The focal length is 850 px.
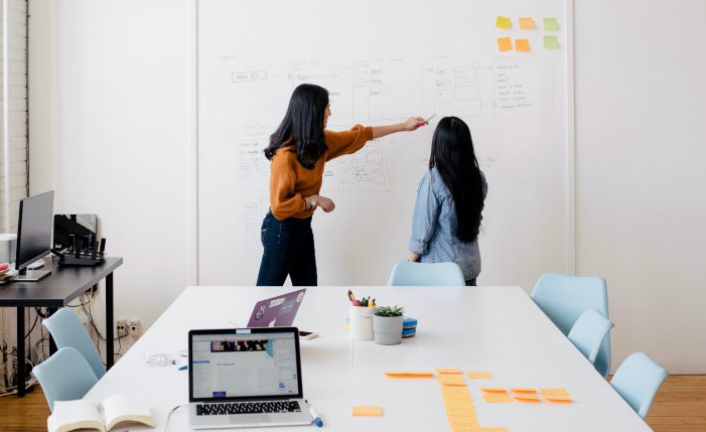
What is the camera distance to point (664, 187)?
5.09 metres

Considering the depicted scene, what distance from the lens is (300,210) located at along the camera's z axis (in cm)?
443

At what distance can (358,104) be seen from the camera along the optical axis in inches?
200

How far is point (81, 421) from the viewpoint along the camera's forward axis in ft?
7.22

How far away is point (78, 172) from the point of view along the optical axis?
5184 millimetres

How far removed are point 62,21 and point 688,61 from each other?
3.75 m

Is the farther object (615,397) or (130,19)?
(130,19)

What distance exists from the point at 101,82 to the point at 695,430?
3.84m

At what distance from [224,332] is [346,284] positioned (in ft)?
8.75

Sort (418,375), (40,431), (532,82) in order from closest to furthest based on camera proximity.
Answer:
1. (418,375)
2. (40,431)
3. (532,82)

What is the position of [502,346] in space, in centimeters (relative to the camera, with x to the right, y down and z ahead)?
(53, 46, 301)

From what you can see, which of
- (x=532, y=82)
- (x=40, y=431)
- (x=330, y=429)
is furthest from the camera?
(x=532, y=82)

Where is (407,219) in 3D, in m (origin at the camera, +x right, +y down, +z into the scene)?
(0.33, 0.02, 5.12)

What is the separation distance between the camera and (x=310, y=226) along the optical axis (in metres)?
4.85

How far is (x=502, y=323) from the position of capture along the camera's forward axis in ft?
10.9

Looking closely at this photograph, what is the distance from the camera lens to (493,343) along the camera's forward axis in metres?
3.04

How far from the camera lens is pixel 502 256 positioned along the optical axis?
5.13 meters

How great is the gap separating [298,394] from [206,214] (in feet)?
9.37

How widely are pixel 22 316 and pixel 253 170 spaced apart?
1.54 metres

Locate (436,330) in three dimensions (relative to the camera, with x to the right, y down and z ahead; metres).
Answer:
(0.32, 0.43, 3.20)

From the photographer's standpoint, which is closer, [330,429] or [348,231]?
[330,429]

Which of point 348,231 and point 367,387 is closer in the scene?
point 367,387

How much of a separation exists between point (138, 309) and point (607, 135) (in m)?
3.05
